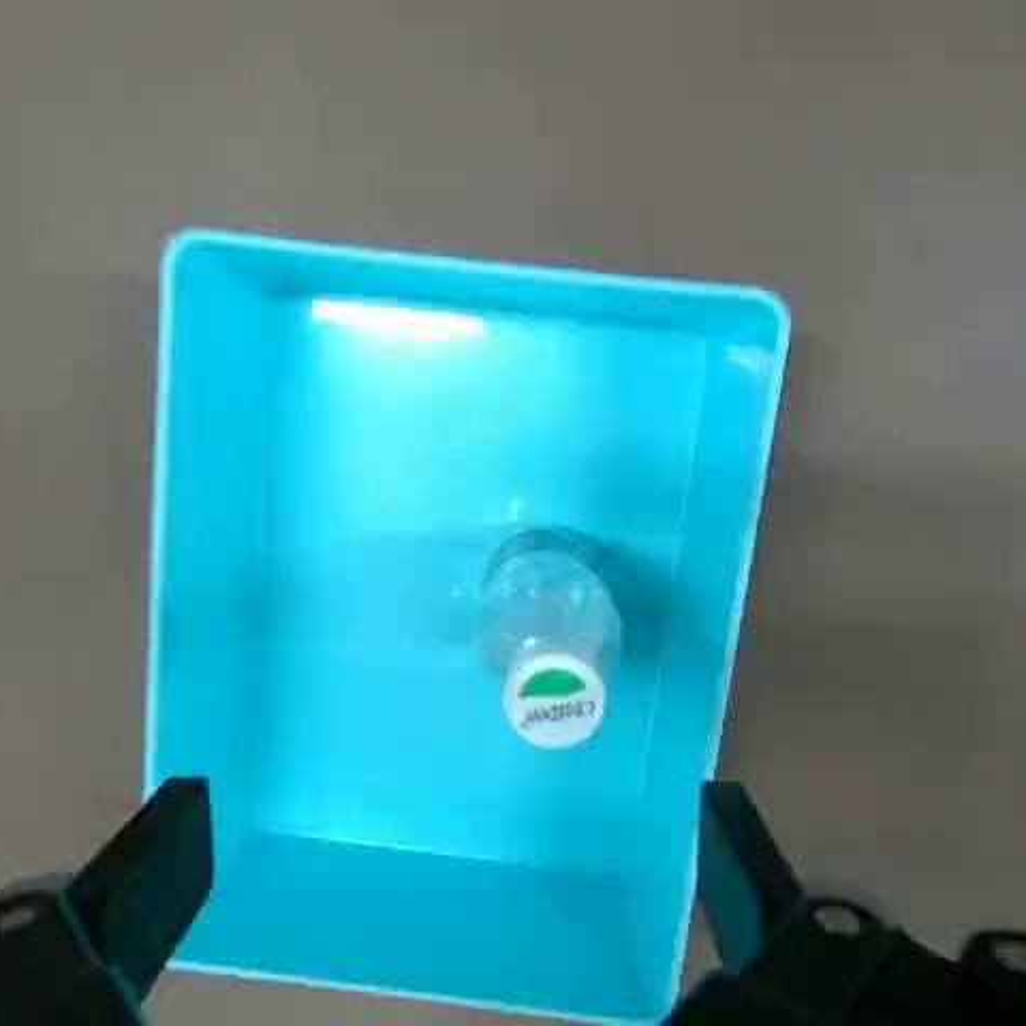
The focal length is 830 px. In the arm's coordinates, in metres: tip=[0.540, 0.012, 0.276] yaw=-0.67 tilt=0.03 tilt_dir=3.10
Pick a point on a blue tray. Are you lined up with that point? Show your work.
Blue tray: at (375, 415)
Where the gripper would land: (501, 591)
Error right in the image ≈ -0.068 m
Error up in the image ≈ 0.067 m
Image right, in the arm's axes = (cos(yaw), sin(yaw)) = (cos(-0.67), sin(-0.67)) = (0.784, -0.621)
Image up, in the arm's axes = (-sin(yaw), cos(yaw)) = (0.621, 0.784)
Move = error right × image right + error up × image up = -0.068 × (0.784, -0.621) + 0.067 × (0.621, 0.784) = (-0.012, 0.095) m
Target = tip + move = (0.540, 0.012) + (-0.012, 0.095) = (0.528, 0.107) m
Length of the move = √((-0.012)² + 0.095²) = 0.096 m
Lined up (within 0.02 m)? 0.096 ≥ 0.02, so no
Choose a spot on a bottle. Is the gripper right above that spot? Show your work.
Bottle: at (550, 614)
Where the gripper would land: (501, 591)
Error right in the image ≈ 0.019 m
Error up in the image ≈ 0.002 m
Image right, in the arm's axes = (cos(yaw), sin(yaw)) = (cos(-0.67), sin(-0.67)) = (0.784, -0.621)
Image up, in the arm's axes = (-sin(yaw), cos(yaw)) = (0.621, 0.784)
Move = error right × image right + error up × image up = 0.019 × (0.784, -0.621) + 0.002 × (0.621, 0.784) = (0.016, -0.010) m
Target = tip + move = (0.540, 0.012) + (0.016, -0.010) = (0.556, 0.002) m
Length of the move = √(0.016² + (-0.010)²) = 0.019 m
Lined up (within 0.02 m)? 0.019 < 0.02, so yes
